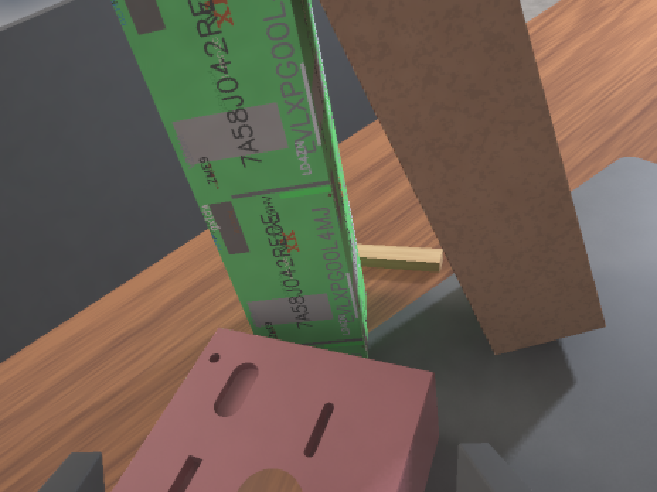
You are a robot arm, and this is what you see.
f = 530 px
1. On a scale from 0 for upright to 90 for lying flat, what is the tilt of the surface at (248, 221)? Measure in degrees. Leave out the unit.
0
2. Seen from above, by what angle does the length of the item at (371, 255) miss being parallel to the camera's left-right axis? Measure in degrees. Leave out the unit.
17
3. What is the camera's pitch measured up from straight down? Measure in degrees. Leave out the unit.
51
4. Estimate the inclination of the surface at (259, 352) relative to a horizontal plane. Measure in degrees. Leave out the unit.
0
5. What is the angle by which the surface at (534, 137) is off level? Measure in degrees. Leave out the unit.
90
